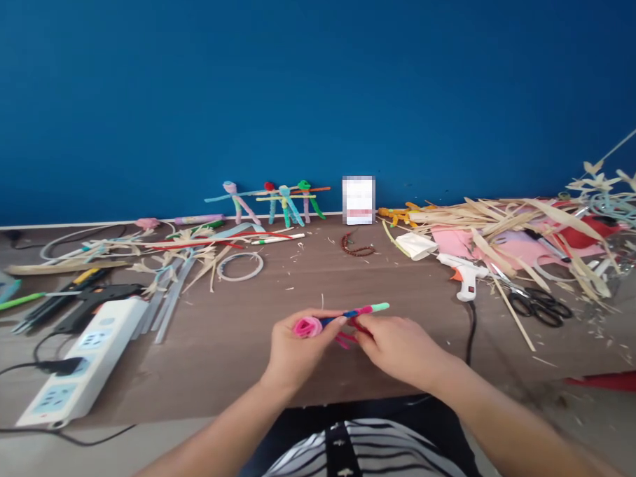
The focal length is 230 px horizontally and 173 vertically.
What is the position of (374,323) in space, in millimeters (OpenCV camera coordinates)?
(69, 134, 263)

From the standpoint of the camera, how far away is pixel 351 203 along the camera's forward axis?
0.517 metres

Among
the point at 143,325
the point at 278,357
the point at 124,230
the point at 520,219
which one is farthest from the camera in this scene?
the point at 124,230

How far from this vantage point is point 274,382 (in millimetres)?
243

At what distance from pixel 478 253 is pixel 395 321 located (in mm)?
340

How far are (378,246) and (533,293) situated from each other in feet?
1.039

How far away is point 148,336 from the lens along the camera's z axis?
415 millimetres

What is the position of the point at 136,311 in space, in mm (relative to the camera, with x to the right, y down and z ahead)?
(-295, 160, 432)

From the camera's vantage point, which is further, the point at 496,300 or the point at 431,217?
the point at 431,217

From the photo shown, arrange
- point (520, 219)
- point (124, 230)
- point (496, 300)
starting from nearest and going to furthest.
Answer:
point (496, 300), point (520, 219), point (124, 230)

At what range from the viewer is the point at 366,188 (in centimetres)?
50.2

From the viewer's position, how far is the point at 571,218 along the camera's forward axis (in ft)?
1.385

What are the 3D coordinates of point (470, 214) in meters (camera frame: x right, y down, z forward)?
(0.394, -0.082, 0.528)

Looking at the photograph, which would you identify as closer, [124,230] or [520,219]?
[520,219]

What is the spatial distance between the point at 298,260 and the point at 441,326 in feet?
1.031

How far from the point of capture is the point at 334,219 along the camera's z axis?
0.589 metres

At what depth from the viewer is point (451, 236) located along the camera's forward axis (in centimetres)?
50.0

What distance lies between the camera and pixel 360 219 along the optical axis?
0.547 meters

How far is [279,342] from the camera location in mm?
262

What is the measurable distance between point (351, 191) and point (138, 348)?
52.1cm

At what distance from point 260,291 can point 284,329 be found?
0.193 m

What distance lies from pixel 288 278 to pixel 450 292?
31.5 cm
